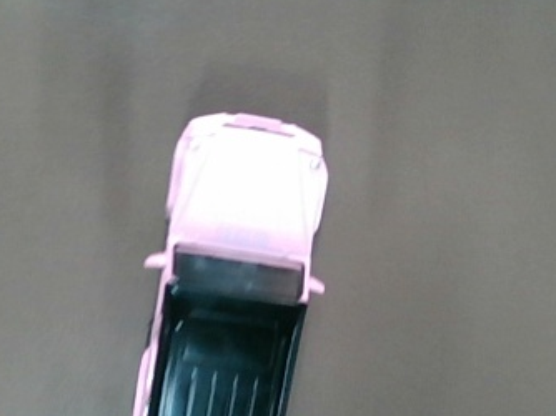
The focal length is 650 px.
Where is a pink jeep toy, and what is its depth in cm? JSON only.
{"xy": [248, 178], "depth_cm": 19.1}
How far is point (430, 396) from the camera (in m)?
0.238
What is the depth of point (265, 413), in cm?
18.5
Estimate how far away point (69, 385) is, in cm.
23.1
